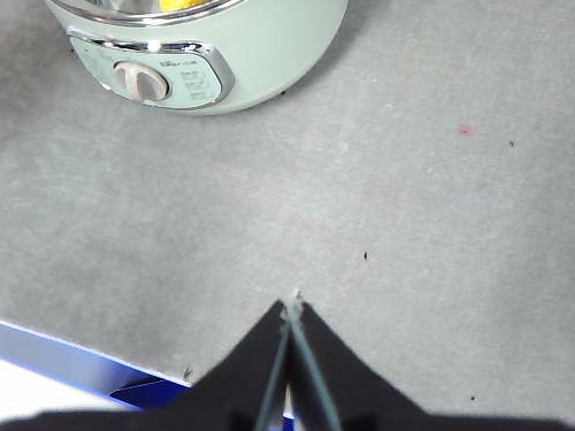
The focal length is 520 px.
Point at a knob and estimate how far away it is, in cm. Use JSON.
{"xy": [144, 84], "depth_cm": 37.6}
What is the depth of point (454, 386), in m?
0.37
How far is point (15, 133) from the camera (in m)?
0.48
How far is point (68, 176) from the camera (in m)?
0.46
